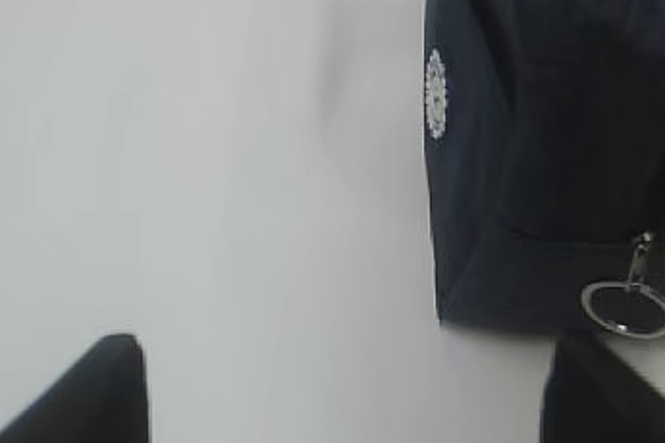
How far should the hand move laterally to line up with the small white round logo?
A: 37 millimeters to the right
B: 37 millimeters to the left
A
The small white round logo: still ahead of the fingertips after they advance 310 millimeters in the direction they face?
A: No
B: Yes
A
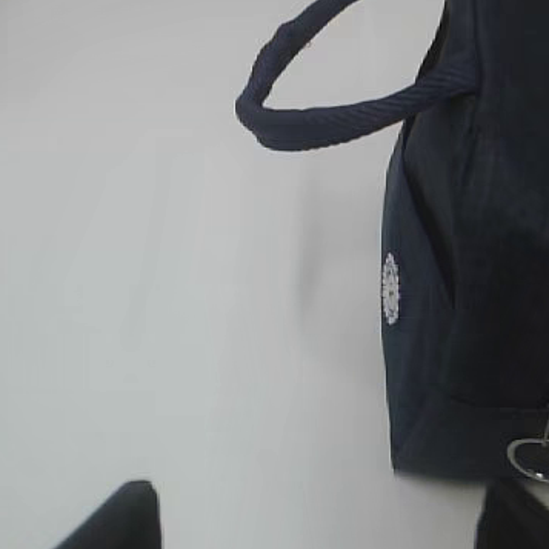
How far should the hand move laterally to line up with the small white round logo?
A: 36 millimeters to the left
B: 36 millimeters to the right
B
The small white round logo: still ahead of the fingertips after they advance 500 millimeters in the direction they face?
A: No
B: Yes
A
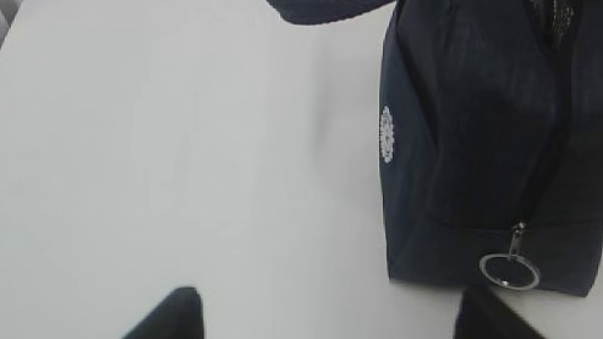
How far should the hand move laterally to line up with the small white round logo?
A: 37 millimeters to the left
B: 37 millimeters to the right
B
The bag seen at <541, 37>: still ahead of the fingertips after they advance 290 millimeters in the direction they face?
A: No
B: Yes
A
